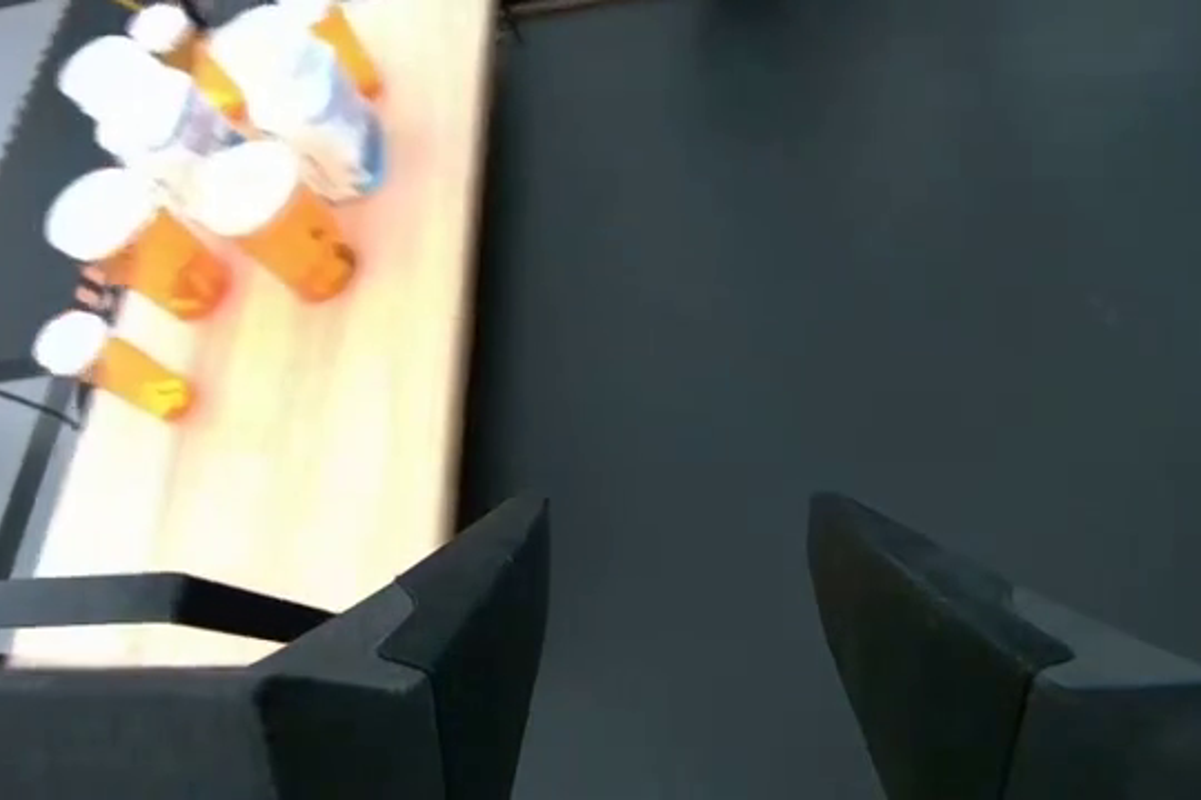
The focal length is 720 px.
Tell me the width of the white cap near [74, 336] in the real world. 2.4 centimetres
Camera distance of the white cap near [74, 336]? 29.5 centimetres
